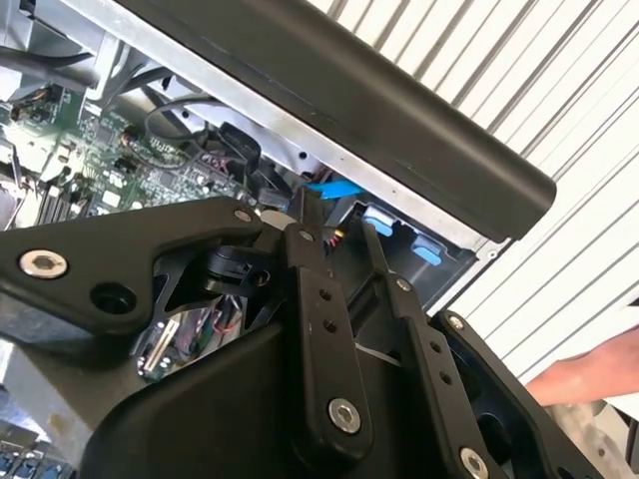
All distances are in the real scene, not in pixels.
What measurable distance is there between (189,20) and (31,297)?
128 millimetres

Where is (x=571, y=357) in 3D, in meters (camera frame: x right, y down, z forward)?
(0.373, 0.177, 0.576)

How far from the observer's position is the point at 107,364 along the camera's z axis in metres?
0.068

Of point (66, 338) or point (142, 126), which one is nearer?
point (66, 338)

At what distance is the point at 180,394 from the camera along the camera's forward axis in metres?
0.063

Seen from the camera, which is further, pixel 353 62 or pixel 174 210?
pixel 353 62

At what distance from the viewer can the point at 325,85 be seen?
0.524 feet

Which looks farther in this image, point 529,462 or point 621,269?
point 621,269

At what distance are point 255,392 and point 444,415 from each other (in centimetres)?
3.7

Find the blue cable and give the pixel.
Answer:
[329,188]

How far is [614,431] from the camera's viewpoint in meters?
0.842

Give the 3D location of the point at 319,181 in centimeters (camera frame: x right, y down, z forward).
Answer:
(0.1, -3.6, 25.0)

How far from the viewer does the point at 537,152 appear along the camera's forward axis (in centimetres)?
33.4

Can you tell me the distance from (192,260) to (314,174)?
0.161 meters

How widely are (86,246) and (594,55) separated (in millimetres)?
365

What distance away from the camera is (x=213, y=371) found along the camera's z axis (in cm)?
7.0

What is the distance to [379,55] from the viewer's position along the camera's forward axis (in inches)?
6.44

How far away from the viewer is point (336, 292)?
9.9 cm
